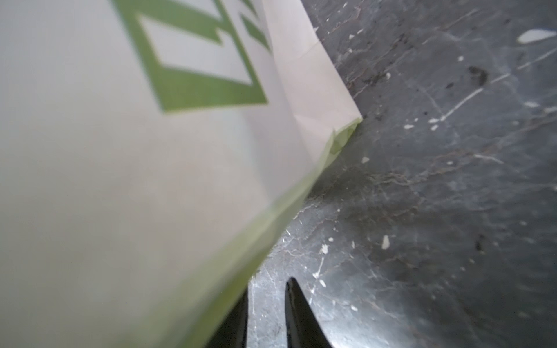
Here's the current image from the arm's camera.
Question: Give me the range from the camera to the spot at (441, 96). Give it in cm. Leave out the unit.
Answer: 9.8

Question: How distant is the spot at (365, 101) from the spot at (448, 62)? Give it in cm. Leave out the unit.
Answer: 4.0

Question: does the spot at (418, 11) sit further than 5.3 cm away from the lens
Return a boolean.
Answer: true

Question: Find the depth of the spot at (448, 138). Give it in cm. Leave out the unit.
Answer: 9.4

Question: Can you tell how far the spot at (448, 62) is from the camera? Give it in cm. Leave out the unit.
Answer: 9.8

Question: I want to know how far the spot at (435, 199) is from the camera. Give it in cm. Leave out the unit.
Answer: 9.5

